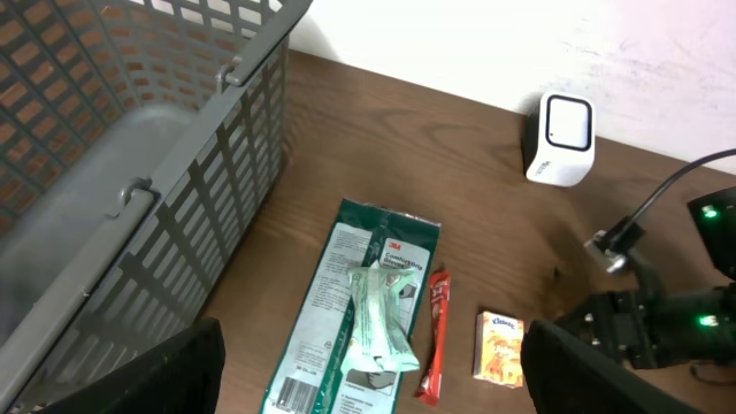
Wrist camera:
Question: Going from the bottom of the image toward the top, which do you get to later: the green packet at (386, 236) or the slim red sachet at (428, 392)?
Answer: The green packet

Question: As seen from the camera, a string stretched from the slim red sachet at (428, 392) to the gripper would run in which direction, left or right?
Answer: Left

